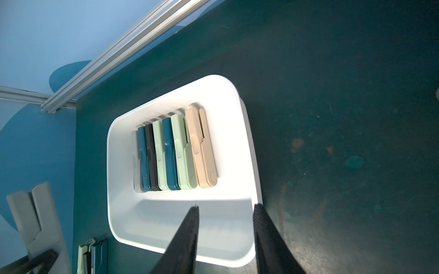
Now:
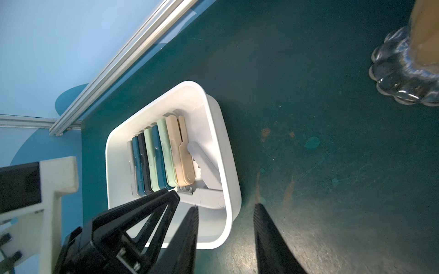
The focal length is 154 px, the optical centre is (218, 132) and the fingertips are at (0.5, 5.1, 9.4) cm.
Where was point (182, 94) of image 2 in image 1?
[206, 88]
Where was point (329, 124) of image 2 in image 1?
[377, 144]
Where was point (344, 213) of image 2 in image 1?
[384, 243]
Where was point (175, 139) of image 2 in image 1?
[197, 134]
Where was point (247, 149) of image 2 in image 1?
[273, 158]
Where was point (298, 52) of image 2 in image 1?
[347, 58]
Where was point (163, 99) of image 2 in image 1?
[182, 91]
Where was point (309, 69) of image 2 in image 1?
[360, 79]
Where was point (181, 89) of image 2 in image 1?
[206, 82]
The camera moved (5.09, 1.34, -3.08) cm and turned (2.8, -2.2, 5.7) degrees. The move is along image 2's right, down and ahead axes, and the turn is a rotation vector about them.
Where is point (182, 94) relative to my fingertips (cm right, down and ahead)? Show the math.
Same point in image 1: (206, 88)
Lens distortion: small
Corrected for the turn = (206, 88) rotated by (-2.8, 2.2, -5.7) degrees = (208, 97)
Disparity in x = 208 - 182 = 26 px
Pixels from centre = 208 - 218 = -10 px
Depth = (focal length × move right - pixels from centre × move ahead) / disparity = (154 × 5.09 - (-10) × (-3.08)) / 26 = (783.86 - 30.8) / 26 = 753.06 / 26 = 29.0 cm
Right of the camera ≈ -6.8 cm
Down from the camera ≈ -6.6 cm
Offset = (right, down, depth) - fingertips = (-6.8, -6.6, 29.0) - (0.5, 5.1, 9.4) = (-7.3, -11.7, 19.6) cm
Between the fingers? no
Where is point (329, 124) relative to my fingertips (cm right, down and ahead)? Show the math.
Same point in image 1: (377, 144)
Lens distortion: small
Corrected for the turn = (377, 144) rotated by (-2.8, 2.2, -5.7) degrees = (391, 135)
Disparity in x = 391 - 329 = 62 px
Pixels from centre = 391 - 218 = 173 px
Depth = (focal length × move right - pixels from centre × move ahead) / disparity = (154 × 5.09 - 173 × (-3.08)) / 62 = (783.86 - (-532.84)) / 62 = 1316.7 / 62 = 21.2 cm
Right of the camera = (x - centre x) × depth / focal length = (329 - 218) × 21.2 / 154 = 15.3 cm
Down from the camera = (y - centre y) × depth / focal length = (124 - 132) × 21.2 / 154 = -1.1 cm
Offset = (right, down, depth) - fingertips = (15.3, -1.1, 21.2) - (0.5, 5.1, 9.4) = (14.8, -6.2, 11.8) cm
Between the fingers? no
